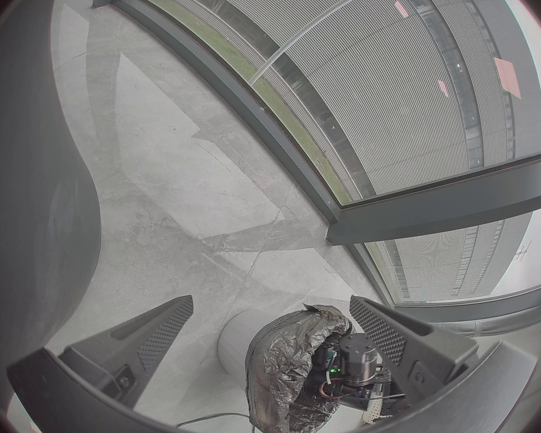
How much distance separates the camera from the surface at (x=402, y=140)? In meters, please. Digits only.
0.394
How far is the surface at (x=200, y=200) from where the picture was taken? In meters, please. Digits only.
0.358
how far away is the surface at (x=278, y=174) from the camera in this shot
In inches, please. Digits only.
21.6
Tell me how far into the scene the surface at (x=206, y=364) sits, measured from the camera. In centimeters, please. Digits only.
28.6
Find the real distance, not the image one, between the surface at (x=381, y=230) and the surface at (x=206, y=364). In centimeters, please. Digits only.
66.0
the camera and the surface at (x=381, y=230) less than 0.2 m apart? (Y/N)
N
